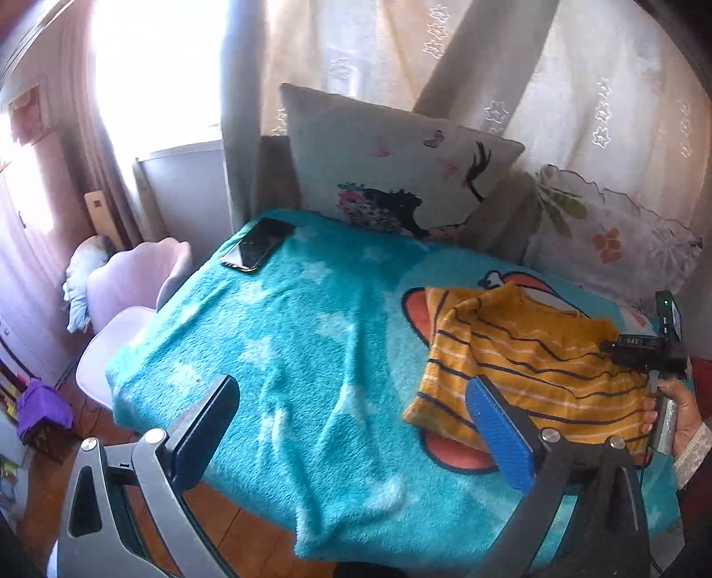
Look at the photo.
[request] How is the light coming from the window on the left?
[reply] Very bright and washed out.
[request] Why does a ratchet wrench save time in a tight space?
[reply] It turns the fastener in one direction and swings back freely, so it does not have to be lifted off and refitted.
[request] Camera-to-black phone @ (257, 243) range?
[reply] 49.7 centimetres from the camera.
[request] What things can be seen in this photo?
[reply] A striped yellow garment, a phone, a blue starry blanket, printed pillows, curtains, a pale chair and a hand holding a device are in view.
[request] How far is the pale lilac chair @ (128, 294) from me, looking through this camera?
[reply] Maybe 79.7 centimetres.
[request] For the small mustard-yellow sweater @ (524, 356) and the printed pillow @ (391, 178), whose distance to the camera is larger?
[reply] The printed pillow is more distant.
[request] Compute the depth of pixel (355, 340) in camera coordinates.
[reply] 35.3 centimetres from the camera.
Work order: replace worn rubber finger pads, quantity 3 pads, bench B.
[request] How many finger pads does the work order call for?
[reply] 3 pads
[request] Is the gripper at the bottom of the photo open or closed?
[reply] It is open.
